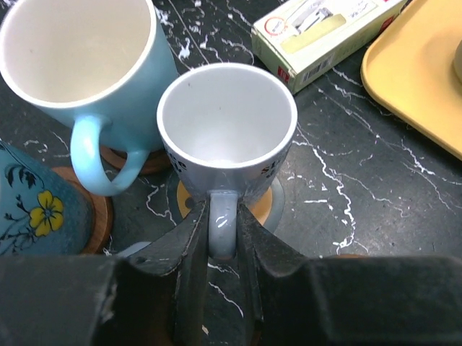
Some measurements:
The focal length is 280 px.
From the camera's view, would pushing the glossy light blue mug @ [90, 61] on its left side make it slide toward the white cup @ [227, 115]? Answer in JSON.
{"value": "yes"}

If you cut the photo vertically between the white cup and the glossy light blue mug, would the glossy light blue mug be on the left-hand piece? Answer in JSON.
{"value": "yes"}

Trimming the image upward from its lower edge, which of the glossy light blue mug or the white cup is the last to be trimmed off? Answer in JSON.
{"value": "the glossy light blue mug"}

